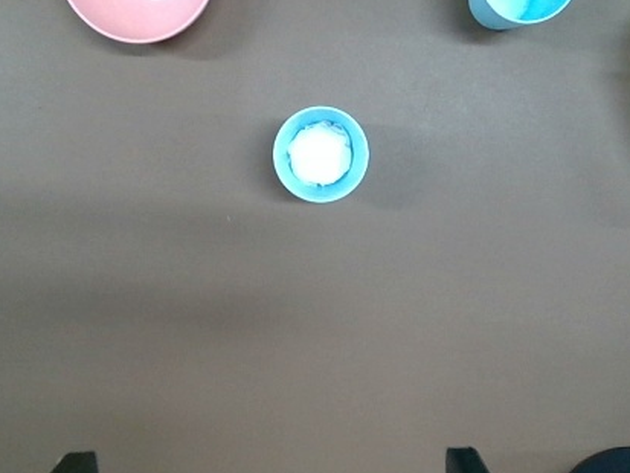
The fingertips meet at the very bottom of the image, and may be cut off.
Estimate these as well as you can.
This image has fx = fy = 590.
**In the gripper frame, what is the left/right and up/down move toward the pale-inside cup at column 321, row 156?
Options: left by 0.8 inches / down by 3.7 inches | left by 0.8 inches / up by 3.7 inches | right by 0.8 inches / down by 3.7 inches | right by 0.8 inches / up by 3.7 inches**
right by 0.8 inches / up by 3.7 inches

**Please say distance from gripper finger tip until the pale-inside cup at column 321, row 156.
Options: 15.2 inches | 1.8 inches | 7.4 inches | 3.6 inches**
15.2 inches

